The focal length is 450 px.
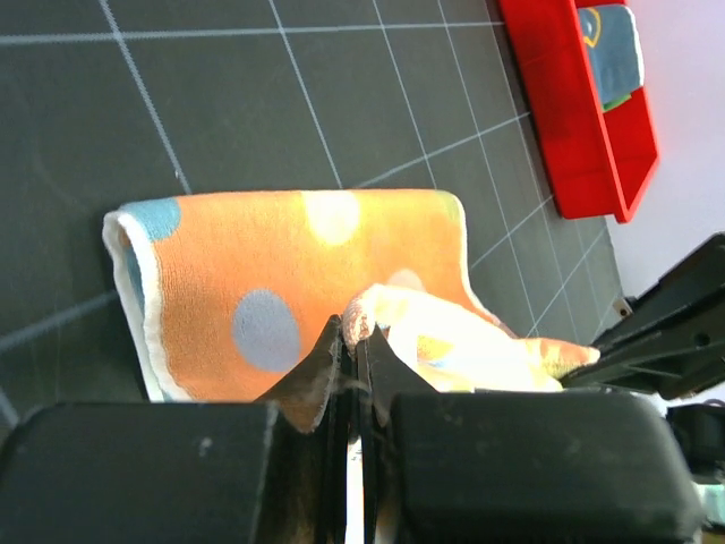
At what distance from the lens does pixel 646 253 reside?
0.798 metres

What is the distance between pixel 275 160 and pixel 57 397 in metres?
0.162

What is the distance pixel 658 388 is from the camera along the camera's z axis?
300 mm

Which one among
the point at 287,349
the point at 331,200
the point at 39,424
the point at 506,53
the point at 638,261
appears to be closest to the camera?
the point at 39,424

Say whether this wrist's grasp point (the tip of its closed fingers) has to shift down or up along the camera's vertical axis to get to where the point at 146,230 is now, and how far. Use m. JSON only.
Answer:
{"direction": "up", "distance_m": 0.037}

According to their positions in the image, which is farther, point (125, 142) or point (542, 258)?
point (542, 258)

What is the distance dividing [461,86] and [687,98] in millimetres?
470

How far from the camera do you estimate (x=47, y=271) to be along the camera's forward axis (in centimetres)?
17.7

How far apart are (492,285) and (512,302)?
4.4 centimetres

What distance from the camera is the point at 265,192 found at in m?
0.247

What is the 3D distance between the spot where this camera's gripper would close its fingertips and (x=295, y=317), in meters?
0.103

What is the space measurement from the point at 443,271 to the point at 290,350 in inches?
5.79

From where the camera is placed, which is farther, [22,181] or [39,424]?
[22,181]

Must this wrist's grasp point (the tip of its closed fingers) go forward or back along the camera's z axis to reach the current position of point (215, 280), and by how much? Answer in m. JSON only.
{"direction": "forward", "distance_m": 0.065}

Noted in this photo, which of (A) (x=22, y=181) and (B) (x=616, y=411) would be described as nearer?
(B) (x=616, y=411)

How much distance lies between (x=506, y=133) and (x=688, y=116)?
39.8cm

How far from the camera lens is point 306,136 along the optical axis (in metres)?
0.284

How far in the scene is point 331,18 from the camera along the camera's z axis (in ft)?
1.024

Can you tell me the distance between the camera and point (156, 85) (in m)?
0.217

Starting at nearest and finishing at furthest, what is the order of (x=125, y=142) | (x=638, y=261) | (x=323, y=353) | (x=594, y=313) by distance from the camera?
(x=323, y=353)
(x=125, y=142)
(x=594, y=313)
(x=638, y=261)

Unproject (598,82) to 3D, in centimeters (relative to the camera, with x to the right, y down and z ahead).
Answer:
(33.8, -27.6, 63.2)

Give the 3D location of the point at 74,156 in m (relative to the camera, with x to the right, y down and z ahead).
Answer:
(-0.124, -0.050, 0.188)

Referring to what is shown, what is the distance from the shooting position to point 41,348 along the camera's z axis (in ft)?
0.566

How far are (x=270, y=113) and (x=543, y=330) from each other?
1.286ft

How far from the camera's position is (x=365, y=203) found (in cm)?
29.5

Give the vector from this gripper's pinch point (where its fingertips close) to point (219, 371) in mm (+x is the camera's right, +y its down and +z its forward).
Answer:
(-65, 27, 61)

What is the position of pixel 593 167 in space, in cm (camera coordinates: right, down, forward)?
(27.2, -12.7, 52.3)
